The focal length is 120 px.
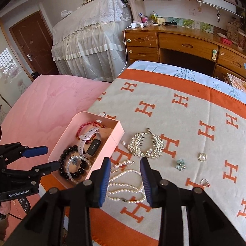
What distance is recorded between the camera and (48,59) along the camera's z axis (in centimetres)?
221.2

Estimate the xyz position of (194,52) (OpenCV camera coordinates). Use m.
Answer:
(0.538, -0.552, 0.647)

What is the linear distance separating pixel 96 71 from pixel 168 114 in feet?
4.45

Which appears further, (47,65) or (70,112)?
(47,65)

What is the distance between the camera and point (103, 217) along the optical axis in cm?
17.5

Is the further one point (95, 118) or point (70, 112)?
point (70, 112)

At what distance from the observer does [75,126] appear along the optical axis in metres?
0.30

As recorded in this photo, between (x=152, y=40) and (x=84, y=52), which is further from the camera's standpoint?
(x=84, y=52)

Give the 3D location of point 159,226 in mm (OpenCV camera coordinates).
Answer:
(68, 190, 142)

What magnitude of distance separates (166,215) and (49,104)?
2.909 feet

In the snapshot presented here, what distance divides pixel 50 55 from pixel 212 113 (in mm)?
3388

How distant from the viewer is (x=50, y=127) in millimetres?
565

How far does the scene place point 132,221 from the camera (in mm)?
160

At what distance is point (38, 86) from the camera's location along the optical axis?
3.467 feet

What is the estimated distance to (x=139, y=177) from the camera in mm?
211

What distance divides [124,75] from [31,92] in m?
1.28

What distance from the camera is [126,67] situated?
1234 millimetres
